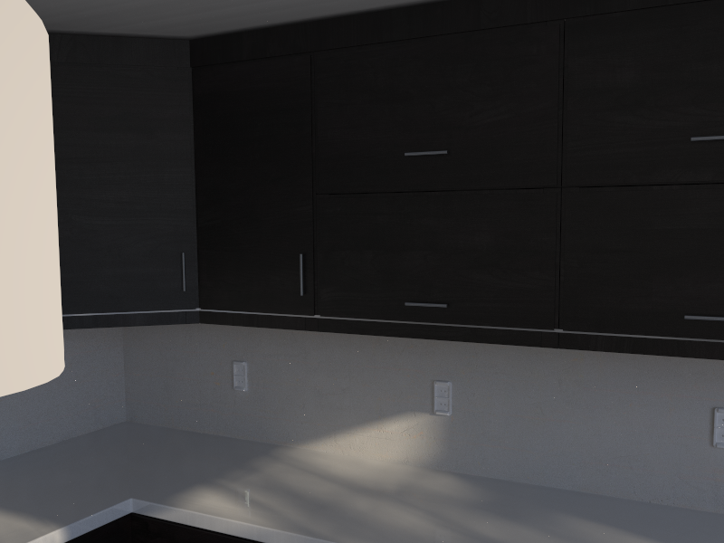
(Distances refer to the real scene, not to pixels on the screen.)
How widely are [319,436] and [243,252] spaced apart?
2.45ft

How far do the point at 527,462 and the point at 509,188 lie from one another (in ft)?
2.92

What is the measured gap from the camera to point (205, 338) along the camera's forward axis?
9.93 feet

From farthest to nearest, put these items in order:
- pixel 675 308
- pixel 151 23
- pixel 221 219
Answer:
pixel 221 219 > pixel 151 23 > pixel 675 308

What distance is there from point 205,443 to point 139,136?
1.14 m

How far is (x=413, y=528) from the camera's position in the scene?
2.11 meters

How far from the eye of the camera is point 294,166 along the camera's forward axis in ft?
7.87

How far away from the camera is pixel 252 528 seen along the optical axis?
2.14 m

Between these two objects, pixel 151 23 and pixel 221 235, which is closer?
pixel 151 23

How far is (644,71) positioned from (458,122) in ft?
1.55

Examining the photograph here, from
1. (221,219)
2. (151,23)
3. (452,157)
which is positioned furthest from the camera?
(221,219)

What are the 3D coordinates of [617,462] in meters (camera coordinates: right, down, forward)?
(0.74, 0.56, 2.34)

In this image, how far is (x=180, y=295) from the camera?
8.49 ft

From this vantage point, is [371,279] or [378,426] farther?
[378,426]

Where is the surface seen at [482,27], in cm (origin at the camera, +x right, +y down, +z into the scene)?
(31, -63, 211)

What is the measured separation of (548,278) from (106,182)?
4.53 feet

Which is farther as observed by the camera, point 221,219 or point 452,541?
point 221,219

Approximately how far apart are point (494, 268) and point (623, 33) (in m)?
0.64

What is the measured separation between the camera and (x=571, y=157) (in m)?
2.02

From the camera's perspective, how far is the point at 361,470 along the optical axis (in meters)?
2.61

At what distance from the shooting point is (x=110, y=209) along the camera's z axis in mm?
2509

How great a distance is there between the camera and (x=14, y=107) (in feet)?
0.74

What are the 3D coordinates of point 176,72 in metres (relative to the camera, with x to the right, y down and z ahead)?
(-0.58, -0.63, 2.54)
